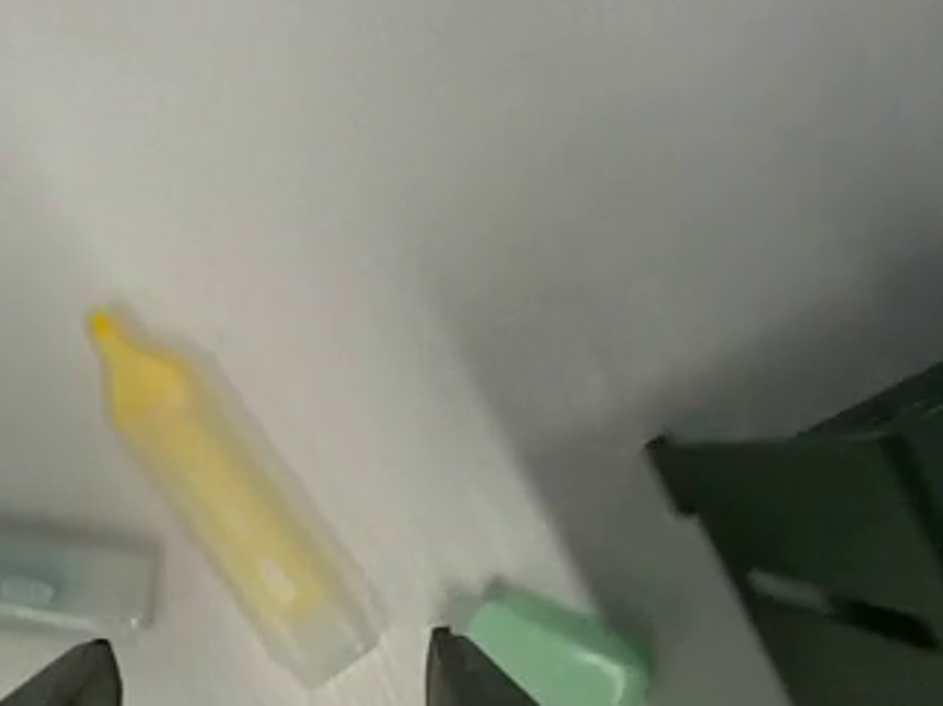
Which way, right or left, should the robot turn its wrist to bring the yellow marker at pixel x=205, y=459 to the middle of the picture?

Left

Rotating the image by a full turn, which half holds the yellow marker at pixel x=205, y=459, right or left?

Left

